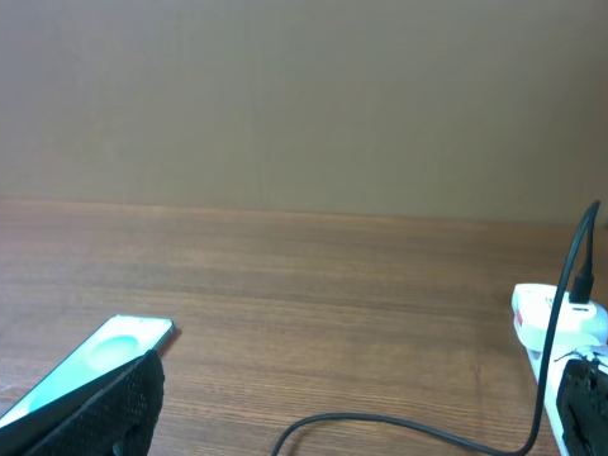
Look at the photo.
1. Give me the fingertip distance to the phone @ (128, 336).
Approximately 35.8 cm.
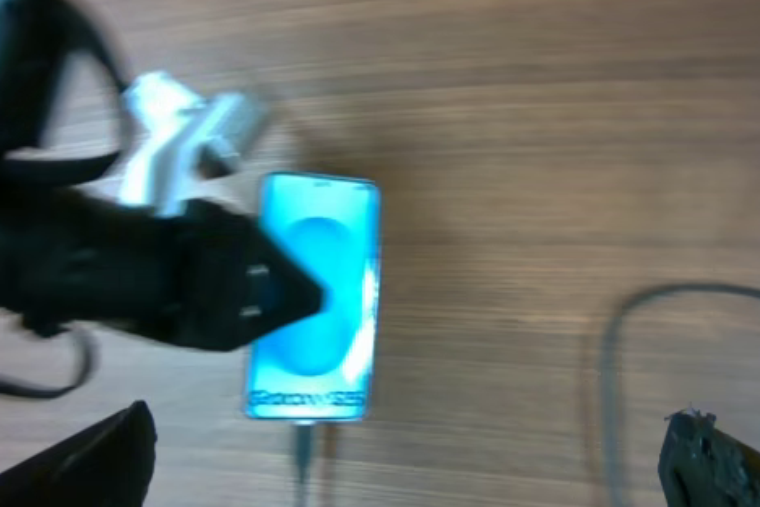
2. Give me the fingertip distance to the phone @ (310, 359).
Approximately 22.3 cm.
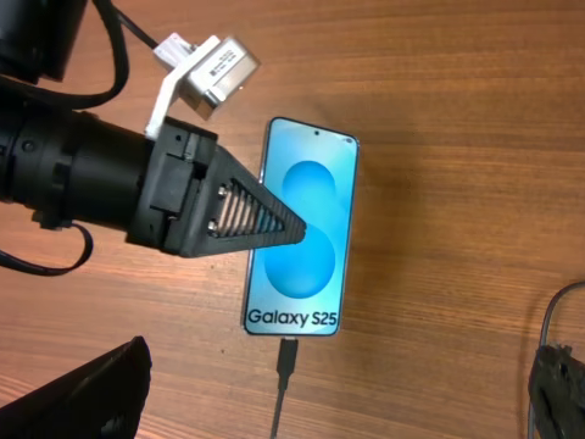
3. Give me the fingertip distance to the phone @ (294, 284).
Approximately 16.7 cm.
